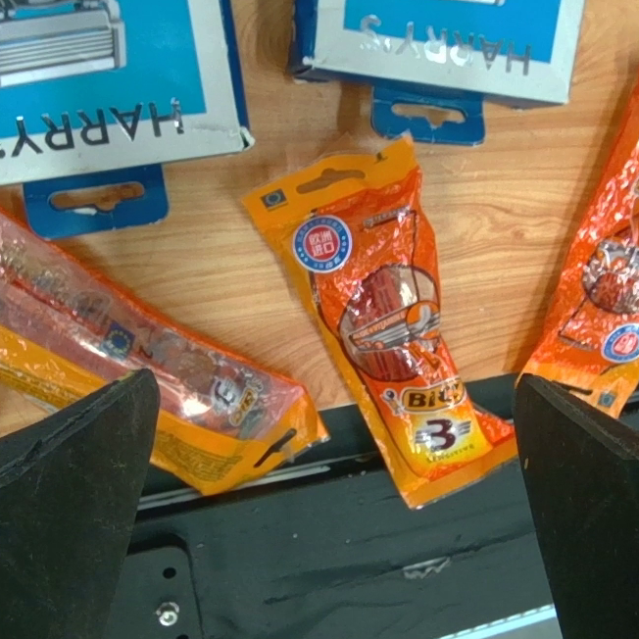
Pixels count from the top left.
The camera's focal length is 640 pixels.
<question>Swinging the camera left or right: which one points it more away from the smaller blue box @ (436, 23)?</question>
<answer>left</answer>
<question>Dragging the smaller blue box @ (436, 23) to the left in the image: toward the centre or away from the centre?</question>
<answer>toward the centre</answer>
